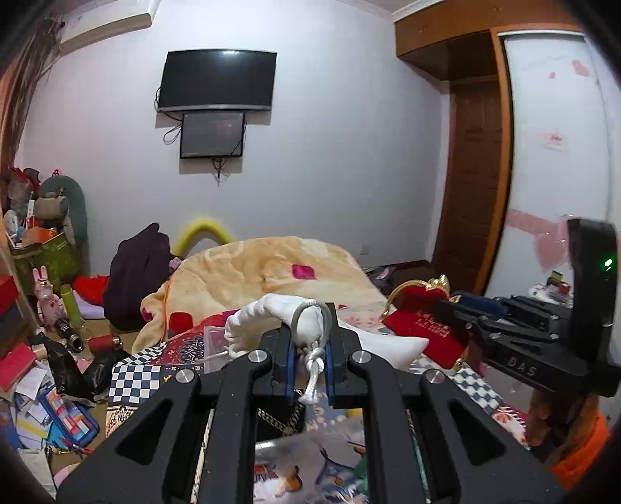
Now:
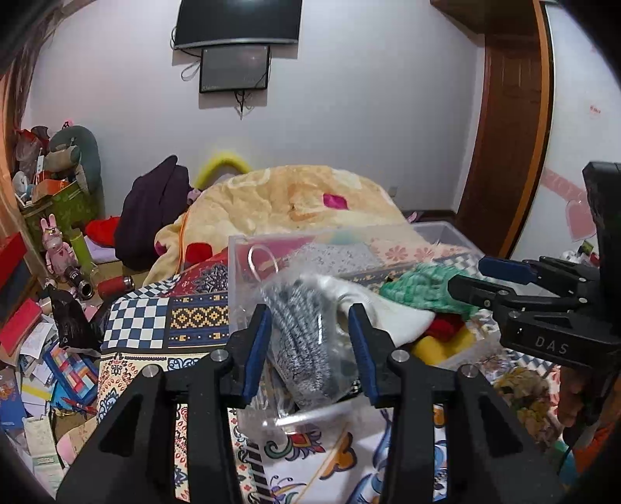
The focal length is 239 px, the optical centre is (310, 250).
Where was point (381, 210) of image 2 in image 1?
[346, 275]
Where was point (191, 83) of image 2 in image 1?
[172, 147]
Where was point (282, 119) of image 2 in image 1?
[257, 186]
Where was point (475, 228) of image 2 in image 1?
[449, 274]
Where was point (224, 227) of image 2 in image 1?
[203, 298]
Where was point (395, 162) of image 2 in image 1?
[365, 221]
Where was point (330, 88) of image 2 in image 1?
[301, 154]
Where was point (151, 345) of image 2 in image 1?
hidden
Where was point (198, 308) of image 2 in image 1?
hidden
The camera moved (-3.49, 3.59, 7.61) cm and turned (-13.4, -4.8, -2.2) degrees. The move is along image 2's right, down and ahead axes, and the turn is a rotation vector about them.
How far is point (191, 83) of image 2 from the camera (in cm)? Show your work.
Match in image 1: (172, 147)
Lens distortion: too large to triangulate
Depth ≈ 100.5 cm
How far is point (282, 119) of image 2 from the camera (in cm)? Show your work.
Match in image 1: (257, 186)
Lens distortion: too large to triangulate
Depth ≈ 131.2 cm
